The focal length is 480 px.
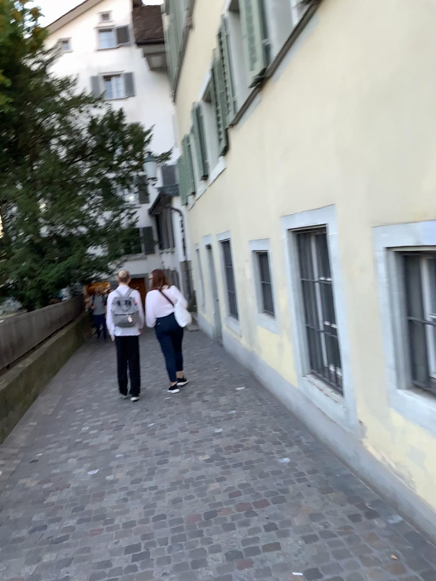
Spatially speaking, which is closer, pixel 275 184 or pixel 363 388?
pixel 363 388

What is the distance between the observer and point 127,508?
10.9ft

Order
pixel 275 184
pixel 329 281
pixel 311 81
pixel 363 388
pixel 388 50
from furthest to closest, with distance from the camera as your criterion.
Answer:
pixel 275 184, pixel 329 281, pixel 311 81, pixel 363 388, pixel 388 50

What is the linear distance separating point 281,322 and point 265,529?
236 centimetres

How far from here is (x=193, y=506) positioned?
126 inches

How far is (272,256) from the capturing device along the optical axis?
16.4 ft

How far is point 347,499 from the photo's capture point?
2.98 m

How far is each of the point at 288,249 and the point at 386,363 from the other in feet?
6.33

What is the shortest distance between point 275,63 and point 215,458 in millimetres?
3407

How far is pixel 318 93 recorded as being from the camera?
3256 mm

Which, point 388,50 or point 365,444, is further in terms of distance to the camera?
point 365,444

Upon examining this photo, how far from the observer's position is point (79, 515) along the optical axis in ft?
10.9

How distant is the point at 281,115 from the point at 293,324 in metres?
1.86

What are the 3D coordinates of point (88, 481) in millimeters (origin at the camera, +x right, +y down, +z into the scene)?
(-1030, 1581, 3877)

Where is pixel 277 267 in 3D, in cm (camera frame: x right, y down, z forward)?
(60, -16, 486)

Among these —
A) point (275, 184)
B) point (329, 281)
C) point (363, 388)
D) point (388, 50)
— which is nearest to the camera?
point (388, 50)

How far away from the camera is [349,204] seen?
2938 mm

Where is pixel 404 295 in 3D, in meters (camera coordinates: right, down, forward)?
(1.00, 0.06, 2.59)

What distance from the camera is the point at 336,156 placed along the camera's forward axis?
10.1 feet

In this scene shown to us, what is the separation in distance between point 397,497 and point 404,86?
219 cm

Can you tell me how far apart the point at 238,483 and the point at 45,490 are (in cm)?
157

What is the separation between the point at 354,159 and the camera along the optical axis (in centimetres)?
281
